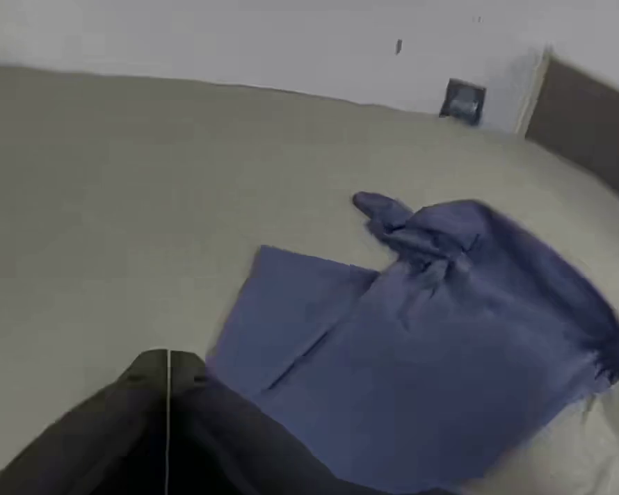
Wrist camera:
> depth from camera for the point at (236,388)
It's roughly 29.1 centimeters from the lens.
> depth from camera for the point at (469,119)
It's roughly 131.0 centimeters from the lens.
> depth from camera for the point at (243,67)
It's roughly 99.8 centimeters from the lens.
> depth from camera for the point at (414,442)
It's roughly 29.8 centimeters from the lens.
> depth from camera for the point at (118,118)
It's roughly 62.3 centimeters from the lens.
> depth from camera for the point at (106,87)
It's roughly 76.3 centimeters from the lens.
